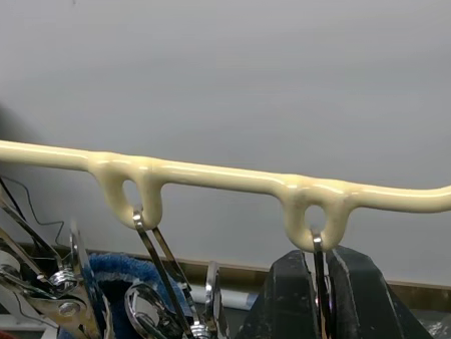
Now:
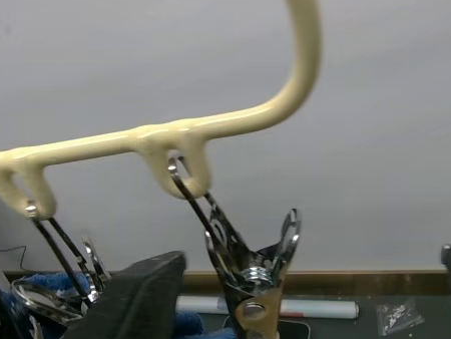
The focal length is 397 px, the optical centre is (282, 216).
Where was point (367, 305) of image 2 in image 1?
hidden
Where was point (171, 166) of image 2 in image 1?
moved
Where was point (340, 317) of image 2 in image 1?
hidden
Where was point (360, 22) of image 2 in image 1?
[433, 20]
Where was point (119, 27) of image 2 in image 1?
[183, 8]
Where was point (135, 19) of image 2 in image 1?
[200, 1]
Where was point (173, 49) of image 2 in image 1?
[234, 35]
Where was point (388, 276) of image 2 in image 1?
[426, 290]
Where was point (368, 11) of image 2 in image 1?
[444, 9]
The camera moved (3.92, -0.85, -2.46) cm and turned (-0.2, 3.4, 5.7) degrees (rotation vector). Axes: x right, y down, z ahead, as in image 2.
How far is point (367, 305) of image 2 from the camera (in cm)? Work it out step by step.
In image 1: hidden, so can't triangulate
Depth ~ 104.5 cm
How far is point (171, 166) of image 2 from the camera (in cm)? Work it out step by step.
In image 1: it moved, so can't triangulate
Depth ~ 13.6 cm
